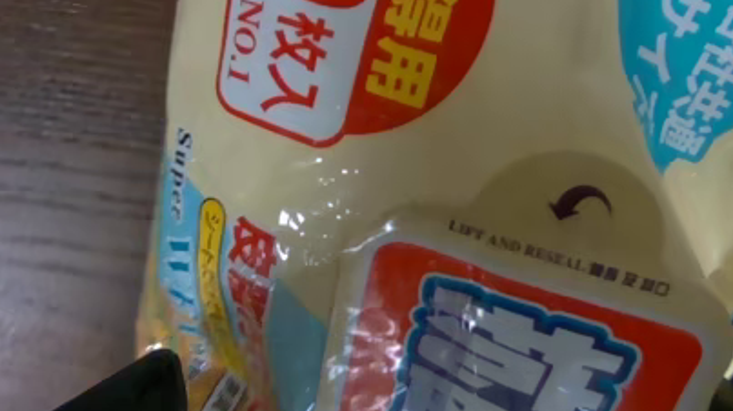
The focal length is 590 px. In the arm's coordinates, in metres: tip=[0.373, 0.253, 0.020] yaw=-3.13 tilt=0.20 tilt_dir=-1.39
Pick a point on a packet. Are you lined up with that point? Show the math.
Packet: pixel (581, 71)
Spot straight below the gripper: (415, 384)
Gap right in the picture ≈ 0.021 m
Gap up in the picture ≈ 0.051 m
Picture right, in the arm's axes = (cos(yaw), sin(yaw)) = (cos(-3.13), sin(-3.13)) = (-1.000, -0.012)
Picture up, in the arm's axes = (-sin(yaw), cos(yaw)) = (0.012, -1.000)
Move = gap right × picture right + gap up × picture up = 0.021 × (-1.000, -0.012) + 0.051 × (0.012, -1.000) = (-0.020, -0.051) m
Target = tip + move = (0.373, 0.253) + (-0.020, -0.051) = (0.353, 0.202) m
Length of the move = √((-0.020)² + (-0.051)²) = 0.055 m
Lined up (within 0.02 m)? 0.055 ≥ 0.02, so no
